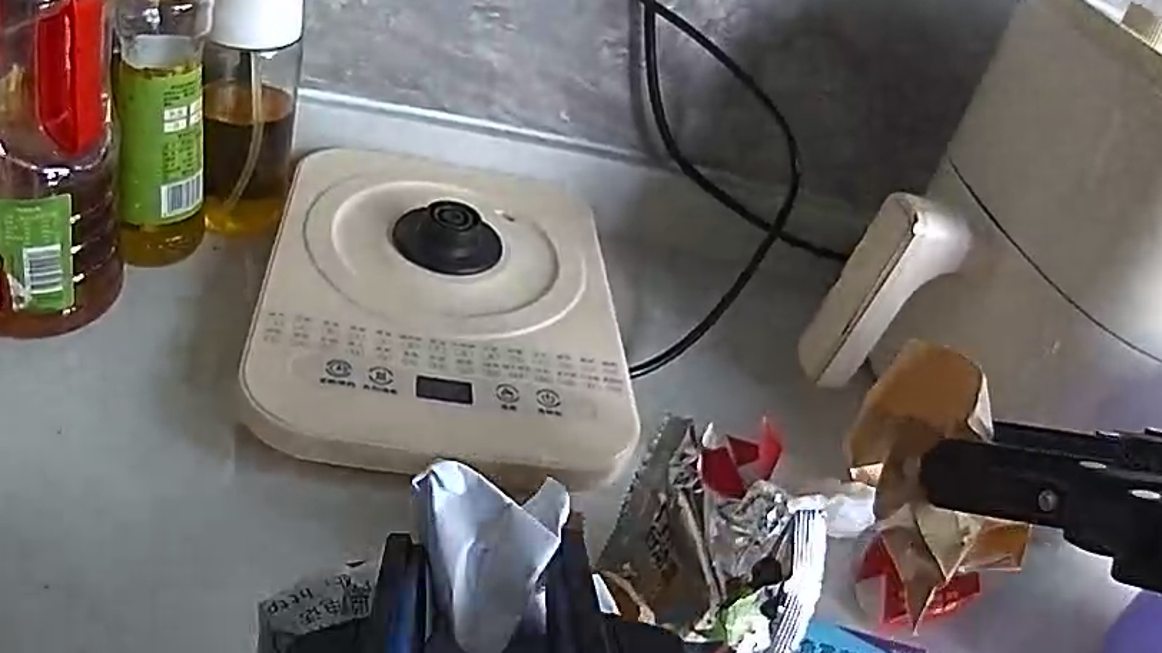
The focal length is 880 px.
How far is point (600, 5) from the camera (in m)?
0.465
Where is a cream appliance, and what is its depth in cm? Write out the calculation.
Location: (434, 308)
Edge pixels: (261, 294), (619, 345)
Span in the image = sqrt((619 - 261)^2 + (345 - 294)^2) = 362 px
Physical span ≈ 16.7 cm
Distance from the camera = focal length * physical span / span in the image = 880 * 16.7 / 362 = 40.6 cm
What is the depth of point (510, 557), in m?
0.117
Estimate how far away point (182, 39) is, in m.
0.365
